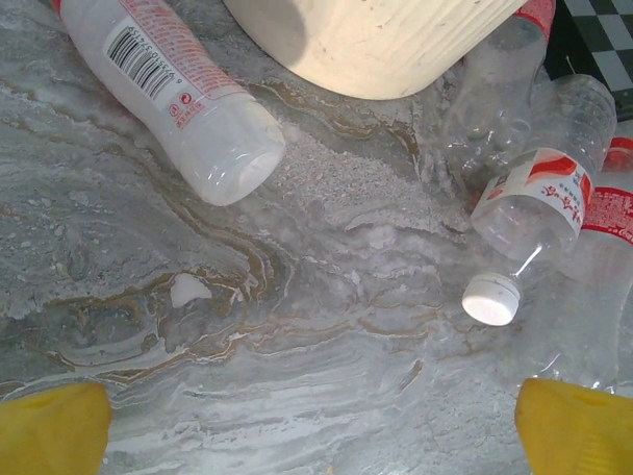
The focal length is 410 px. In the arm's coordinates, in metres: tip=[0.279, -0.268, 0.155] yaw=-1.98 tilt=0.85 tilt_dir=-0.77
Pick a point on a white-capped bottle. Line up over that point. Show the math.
White-capped bottle: at (534, 203)
Where the gripper would land: (212, 397)
Offset right in the picture ≈ 0.187 m
Offset up in the picture ≈ 0.117 m
Picture right, in the arm's axes = (cos(yaw), sin(yaw)) = (cos(-1.98), sin(-1.98)) = (-0.398, -0.917)
Picture up, in the arm's axes = (-sin(yaw), cos(yaw)) = (0.917, -0.398)
Move = offset right · picture right + offset up · picture up = 0.187 · (-0.398, -0.917) + 0.117 · (0.917, -0.398) = (0.033, -0.218) m
Goal = tip + move = (0.279, -0.268) + (0.033, -0.218) = (0.312, -0.486) m
Length of the move = √(0.033² + (-0.218)²) = 0.220 m
Already lined up (within 0.02 m)? 0.220 ≥ 0.02, so no
